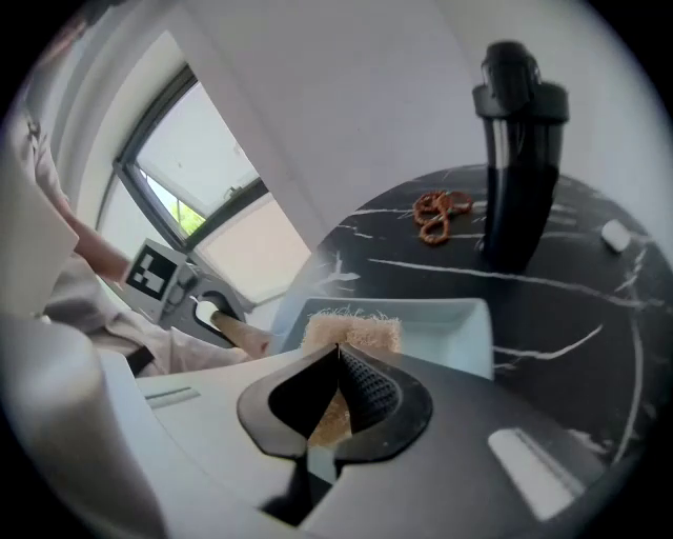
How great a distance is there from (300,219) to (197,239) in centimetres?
87.0

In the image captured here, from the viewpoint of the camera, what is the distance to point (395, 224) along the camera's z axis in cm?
29.9

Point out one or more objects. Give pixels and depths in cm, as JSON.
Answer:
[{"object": "pan", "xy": [451, 326], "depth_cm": 13.5}]

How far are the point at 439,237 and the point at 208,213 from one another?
152.0 centimetres

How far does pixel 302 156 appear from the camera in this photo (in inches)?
20.18

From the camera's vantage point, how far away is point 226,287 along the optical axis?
0.222 m

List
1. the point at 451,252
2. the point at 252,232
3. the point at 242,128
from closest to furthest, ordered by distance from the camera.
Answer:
the point at 451,252, the point at 242,128, the point at 252,232

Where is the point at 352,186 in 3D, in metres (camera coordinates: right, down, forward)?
(0.058, -0.320, 0.608)

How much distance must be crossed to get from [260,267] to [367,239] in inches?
44.67

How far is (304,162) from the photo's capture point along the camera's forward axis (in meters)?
0.527

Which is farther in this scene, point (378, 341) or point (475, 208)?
point (475, 208)

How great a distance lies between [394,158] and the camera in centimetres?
55.6

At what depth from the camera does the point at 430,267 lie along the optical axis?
0.199 m

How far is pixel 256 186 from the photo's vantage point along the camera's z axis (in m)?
0.807

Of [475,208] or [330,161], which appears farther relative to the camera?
[330,161]

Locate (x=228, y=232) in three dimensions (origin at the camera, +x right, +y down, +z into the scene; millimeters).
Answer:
(-770, -234, 975)

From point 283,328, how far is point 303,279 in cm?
10.2

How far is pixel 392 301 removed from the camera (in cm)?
17.3
